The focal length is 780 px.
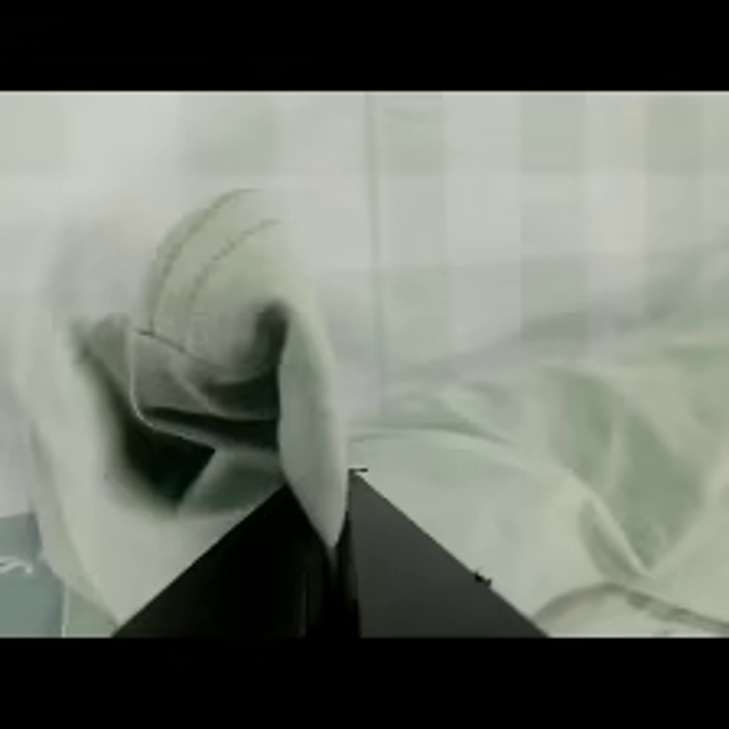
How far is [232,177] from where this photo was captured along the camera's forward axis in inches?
11.53

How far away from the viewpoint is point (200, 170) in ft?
0.943

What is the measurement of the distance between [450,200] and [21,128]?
0.171m

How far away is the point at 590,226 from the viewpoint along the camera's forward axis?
1.212 feet

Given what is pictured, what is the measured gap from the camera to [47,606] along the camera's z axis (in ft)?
0.901

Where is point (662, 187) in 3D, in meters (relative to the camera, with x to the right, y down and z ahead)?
(0.160, -0.094, 0.387)

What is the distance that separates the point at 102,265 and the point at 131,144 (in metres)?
0.044

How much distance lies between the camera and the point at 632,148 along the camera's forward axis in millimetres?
377

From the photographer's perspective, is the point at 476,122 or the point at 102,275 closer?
the point at 102,275

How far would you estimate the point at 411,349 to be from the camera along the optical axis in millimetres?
333

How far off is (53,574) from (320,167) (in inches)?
7.13

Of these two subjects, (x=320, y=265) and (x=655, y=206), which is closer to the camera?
(x=320, y=265)

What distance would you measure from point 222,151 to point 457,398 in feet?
0.480

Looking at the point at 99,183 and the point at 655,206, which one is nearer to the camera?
the point at 99,183

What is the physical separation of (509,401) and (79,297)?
0.645ft

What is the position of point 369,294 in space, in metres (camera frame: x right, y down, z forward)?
(0.012, -0.034, 0.322)

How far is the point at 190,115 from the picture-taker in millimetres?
285

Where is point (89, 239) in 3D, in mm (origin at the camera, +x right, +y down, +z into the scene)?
(-87, -48, 272)

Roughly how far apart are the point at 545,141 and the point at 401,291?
0.101m

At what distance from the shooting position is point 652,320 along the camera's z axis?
39.3 centimetres

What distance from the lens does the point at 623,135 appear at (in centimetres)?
37.3
